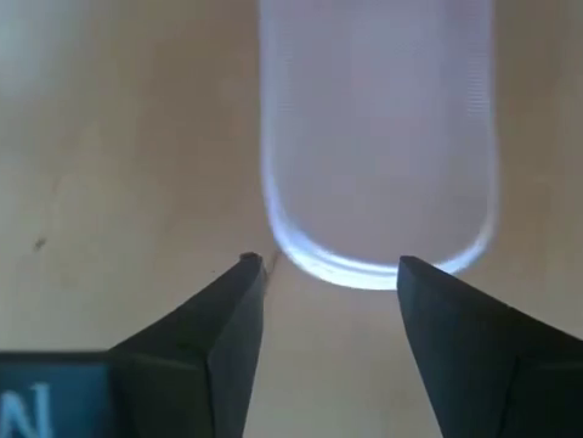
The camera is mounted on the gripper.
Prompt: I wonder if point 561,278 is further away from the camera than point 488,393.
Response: yes

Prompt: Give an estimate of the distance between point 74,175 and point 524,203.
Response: 17.6 centimetres

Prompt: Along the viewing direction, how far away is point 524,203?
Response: 15.0 centimetres

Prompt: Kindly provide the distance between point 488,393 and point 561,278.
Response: 9.8 centimetres

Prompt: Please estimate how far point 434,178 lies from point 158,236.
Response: 10.9 centimetres

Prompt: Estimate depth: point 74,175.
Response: 15.4 centimetres

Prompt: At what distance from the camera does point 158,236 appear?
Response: 14.7 centimetres

